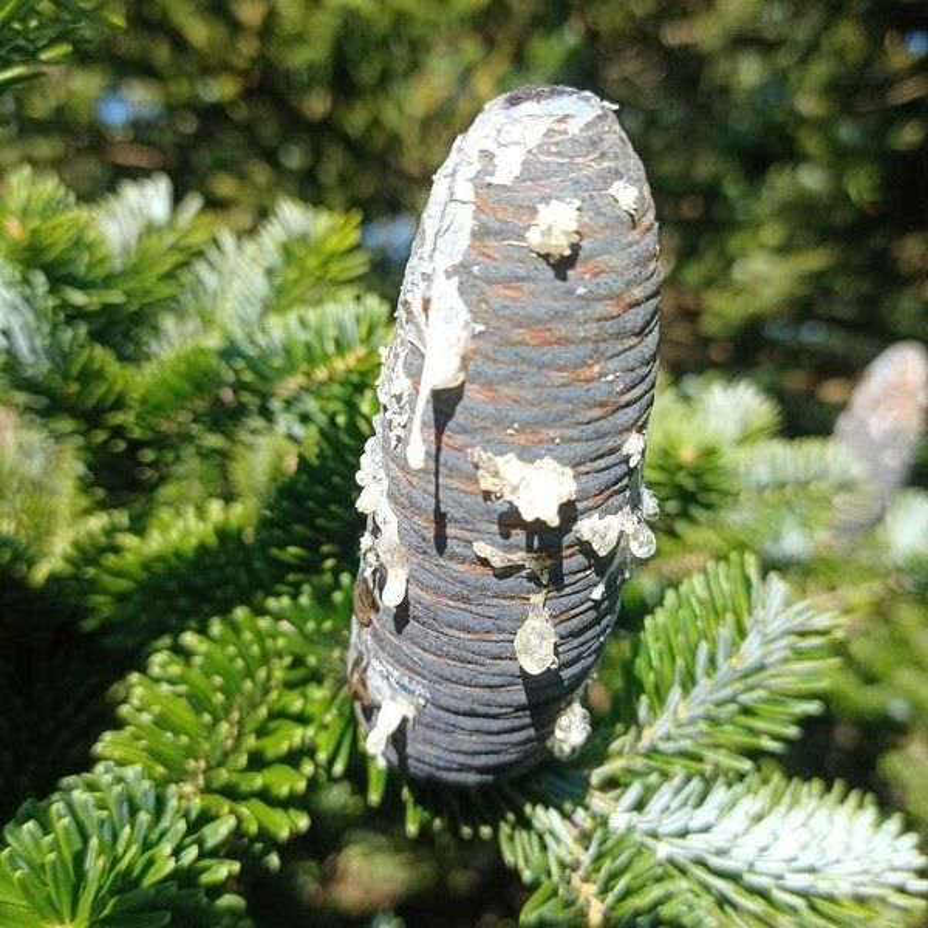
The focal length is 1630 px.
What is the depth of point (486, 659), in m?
0.23
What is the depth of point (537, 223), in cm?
20.1
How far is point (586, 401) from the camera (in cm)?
21.1
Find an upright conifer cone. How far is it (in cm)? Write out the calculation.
Position in the image: (509, 446)
Opposite edges: (453, 780), (565, 87)
Size in the image = √((565 - 453)² + (780 - 87)²) = 702 px
True size ≈ 9.2 cm
Distance = focal length × true size / size in the image = 1630 × 9.2 / 702 = 21.4 cm
